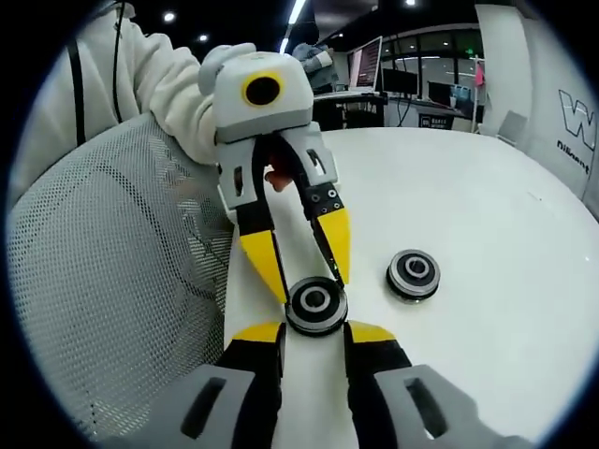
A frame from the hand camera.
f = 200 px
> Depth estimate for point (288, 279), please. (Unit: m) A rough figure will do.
Close to 0.16 m.
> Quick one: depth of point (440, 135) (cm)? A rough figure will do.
Depth: 49 cm.
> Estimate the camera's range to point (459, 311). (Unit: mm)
I'd estimate 110 mm.
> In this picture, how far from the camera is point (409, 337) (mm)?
It's 107 mm away.
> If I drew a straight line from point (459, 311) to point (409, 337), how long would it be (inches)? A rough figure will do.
My estimate is 2 in.
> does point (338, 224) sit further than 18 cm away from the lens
Nope
